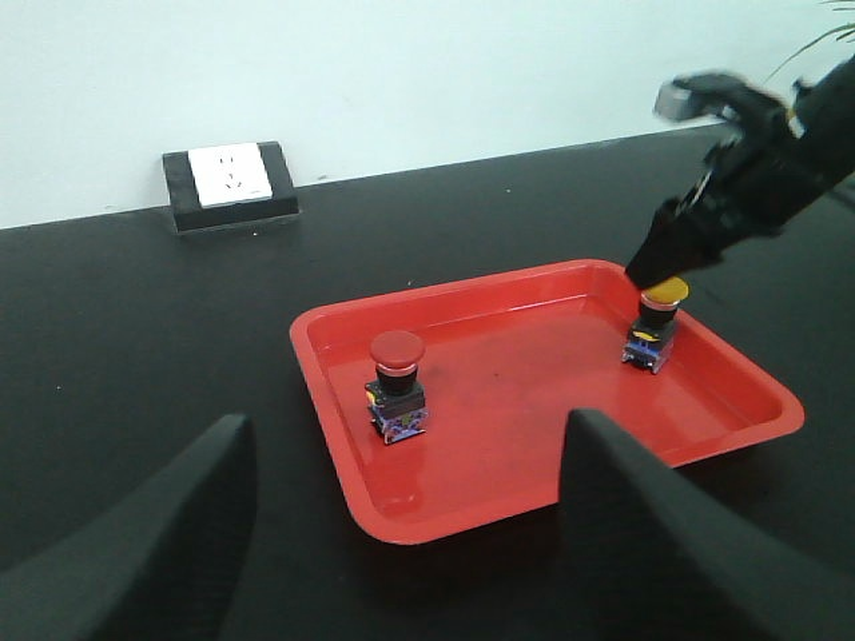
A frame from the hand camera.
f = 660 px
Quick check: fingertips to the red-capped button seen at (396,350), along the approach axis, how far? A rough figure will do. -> 12 inches
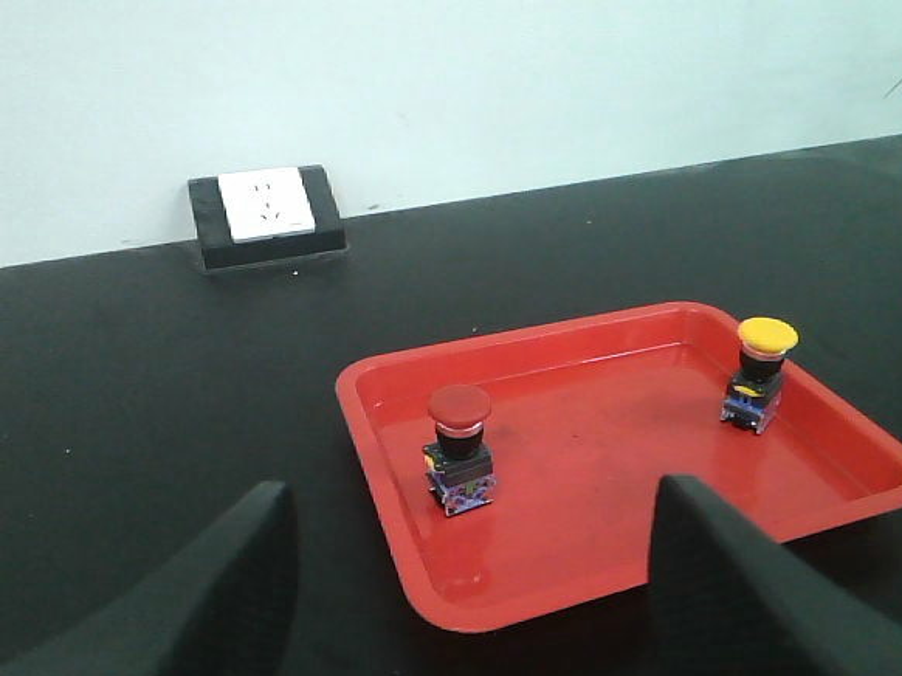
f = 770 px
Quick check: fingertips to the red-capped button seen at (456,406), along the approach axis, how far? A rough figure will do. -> 12 inches
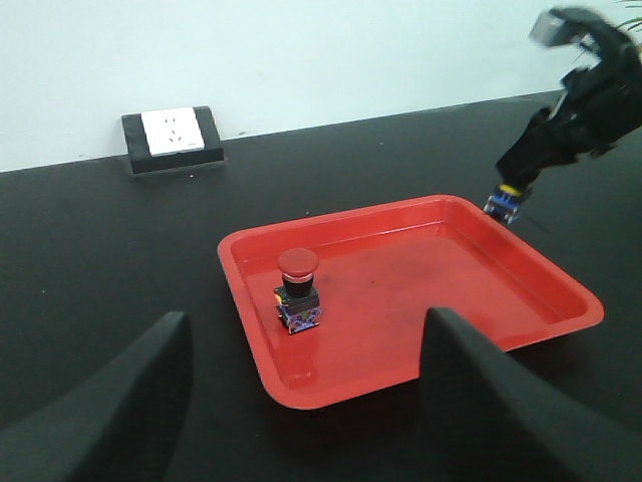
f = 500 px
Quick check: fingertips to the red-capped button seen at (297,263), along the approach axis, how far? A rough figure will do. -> 12 inches
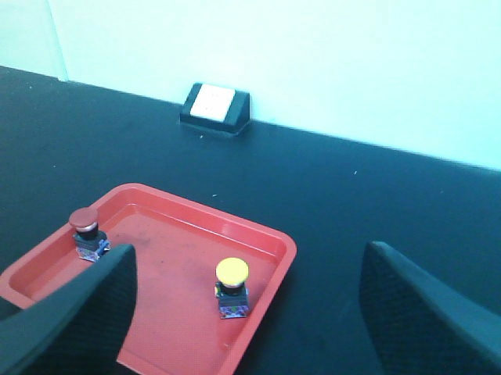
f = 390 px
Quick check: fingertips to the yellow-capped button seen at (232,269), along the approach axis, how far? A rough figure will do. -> 11 inches
